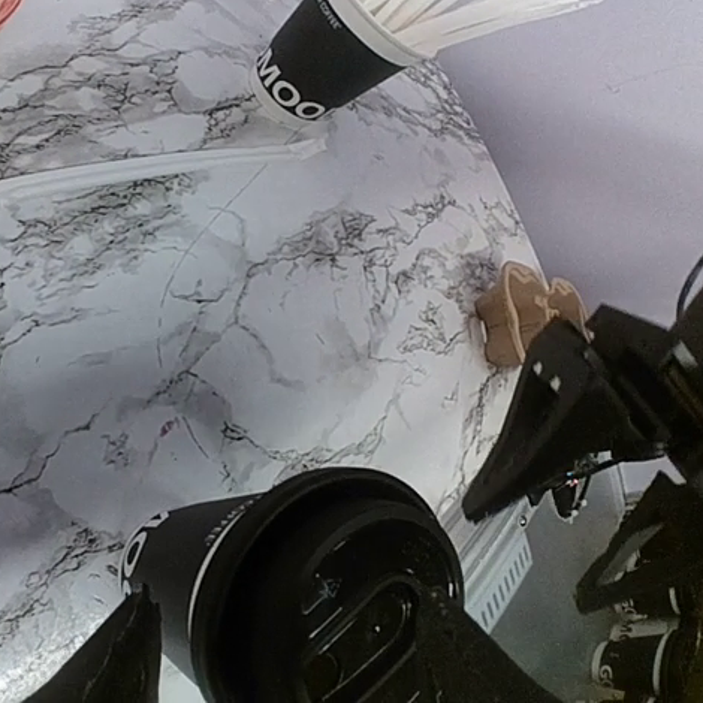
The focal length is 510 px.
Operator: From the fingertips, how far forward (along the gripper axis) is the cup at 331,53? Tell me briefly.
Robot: Roughly 253mm ahead of the tips.
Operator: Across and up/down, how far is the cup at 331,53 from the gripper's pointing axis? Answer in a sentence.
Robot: Go 27mm to the right and 140mm up.
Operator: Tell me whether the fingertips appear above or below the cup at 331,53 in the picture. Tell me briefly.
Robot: In the picture, the fingertips are below the cup at 331,53.
